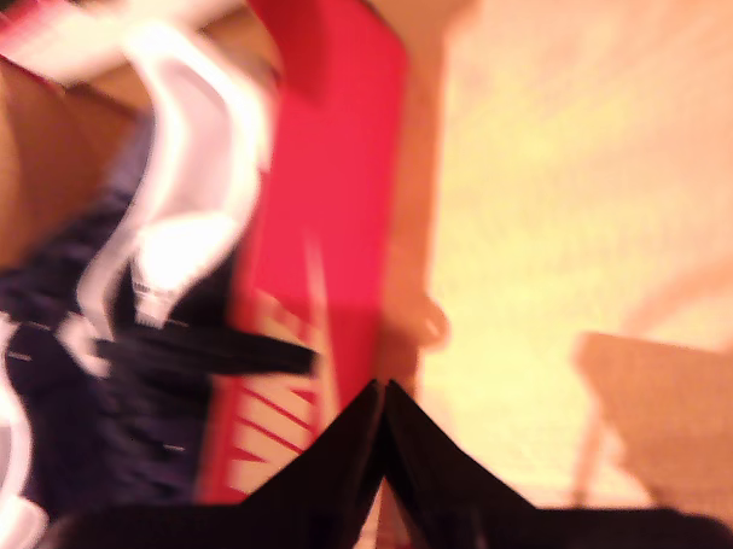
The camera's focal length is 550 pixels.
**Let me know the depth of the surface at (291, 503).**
3.1 inches.

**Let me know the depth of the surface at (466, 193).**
9.5 inches.

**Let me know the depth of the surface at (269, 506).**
3.0 inches.

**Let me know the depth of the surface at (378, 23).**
10.4 inches.

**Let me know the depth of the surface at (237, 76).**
8.1 inches.

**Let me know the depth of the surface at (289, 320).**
8.0 inches.

